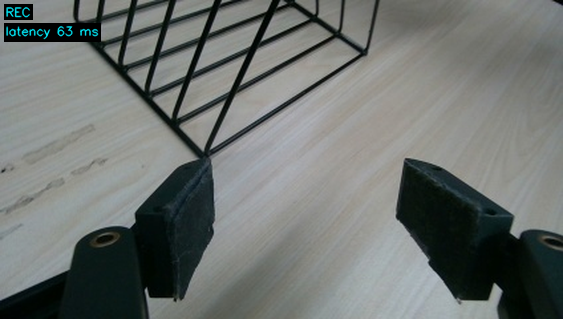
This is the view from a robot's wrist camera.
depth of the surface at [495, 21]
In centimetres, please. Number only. 37.4
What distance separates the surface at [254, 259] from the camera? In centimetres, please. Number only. 15.7
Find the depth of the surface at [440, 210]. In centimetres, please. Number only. 7.4
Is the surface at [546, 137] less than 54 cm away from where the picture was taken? Yes.
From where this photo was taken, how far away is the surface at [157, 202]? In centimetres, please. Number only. 6.9
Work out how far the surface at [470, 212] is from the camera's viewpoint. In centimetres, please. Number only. 6.4
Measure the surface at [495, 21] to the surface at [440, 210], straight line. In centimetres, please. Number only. 42.9
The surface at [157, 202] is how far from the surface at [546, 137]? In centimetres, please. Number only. 33.4
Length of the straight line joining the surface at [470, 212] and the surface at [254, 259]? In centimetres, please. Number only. 11.7
